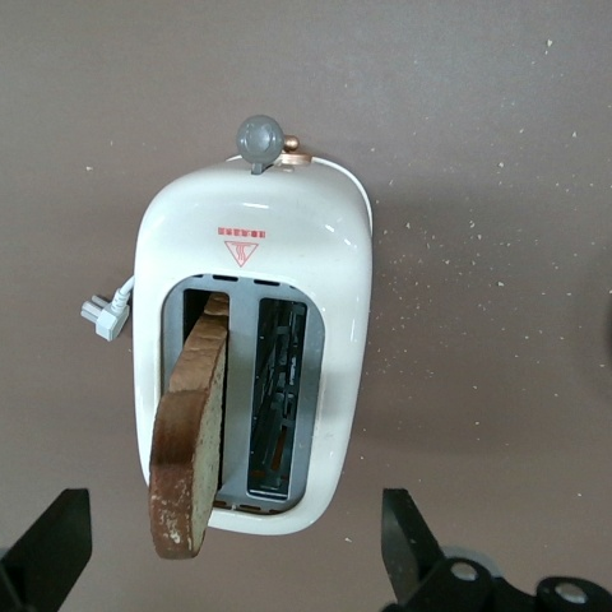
For a straight-on approach to the white toaster at (259, 330), what lateral and vertical repositioning does the gripper need first, in centimeters? A rough figure will do.
=> right: 0, up: 4
The white toaster at (259, 330) — how far ahead of the fingertips along the approach axis, in centimeters? A rough figure will do. Just the number.
=> 11
